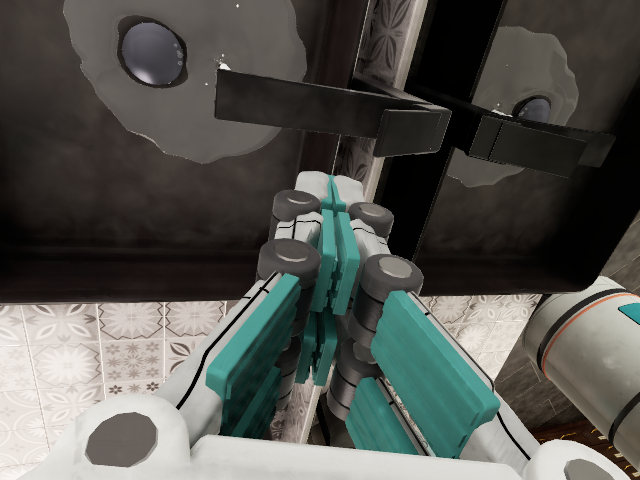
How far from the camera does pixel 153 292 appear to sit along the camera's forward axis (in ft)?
1.629

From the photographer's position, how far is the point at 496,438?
65 mm

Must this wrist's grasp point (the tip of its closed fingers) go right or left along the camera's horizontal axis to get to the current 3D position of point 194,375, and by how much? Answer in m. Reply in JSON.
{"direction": "left", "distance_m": 0.020}

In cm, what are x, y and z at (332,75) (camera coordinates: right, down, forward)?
(1.4, -19.0, 45.6)

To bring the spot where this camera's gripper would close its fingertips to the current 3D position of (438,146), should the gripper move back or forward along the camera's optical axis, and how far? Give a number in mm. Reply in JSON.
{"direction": "forward", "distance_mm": 217}

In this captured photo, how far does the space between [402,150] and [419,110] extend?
35mm

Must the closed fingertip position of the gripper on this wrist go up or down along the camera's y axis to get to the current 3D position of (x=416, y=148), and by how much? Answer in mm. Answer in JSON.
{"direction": "up", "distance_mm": 81}

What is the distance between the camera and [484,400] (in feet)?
0.214

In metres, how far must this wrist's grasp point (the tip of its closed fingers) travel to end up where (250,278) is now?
0.428

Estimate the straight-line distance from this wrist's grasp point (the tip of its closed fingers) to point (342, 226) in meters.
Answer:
0.036

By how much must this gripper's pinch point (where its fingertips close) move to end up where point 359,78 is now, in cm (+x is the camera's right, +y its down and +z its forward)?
(4.5, -18.7, 30.1)

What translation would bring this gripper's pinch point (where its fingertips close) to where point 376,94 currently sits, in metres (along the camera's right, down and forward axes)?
(0.052, -0.137, 0.214)

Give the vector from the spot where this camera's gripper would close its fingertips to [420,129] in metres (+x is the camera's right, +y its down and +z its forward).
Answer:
(0.083, -0.095, 0.179)

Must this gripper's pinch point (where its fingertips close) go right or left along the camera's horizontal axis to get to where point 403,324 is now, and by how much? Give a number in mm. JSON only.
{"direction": "right", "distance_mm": 18}

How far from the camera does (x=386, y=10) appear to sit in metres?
0.496

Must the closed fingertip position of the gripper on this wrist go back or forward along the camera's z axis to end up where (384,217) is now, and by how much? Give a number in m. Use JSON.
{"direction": "back", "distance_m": 0.026}

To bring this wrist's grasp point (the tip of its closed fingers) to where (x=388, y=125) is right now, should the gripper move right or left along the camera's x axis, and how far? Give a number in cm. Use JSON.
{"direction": "right", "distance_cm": 5.1}

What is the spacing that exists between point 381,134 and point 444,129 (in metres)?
0.093

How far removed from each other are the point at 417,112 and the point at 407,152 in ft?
0.108

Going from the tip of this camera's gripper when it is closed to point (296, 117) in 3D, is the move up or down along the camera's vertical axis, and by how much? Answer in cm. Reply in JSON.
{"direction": "up", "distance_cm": 10.7}
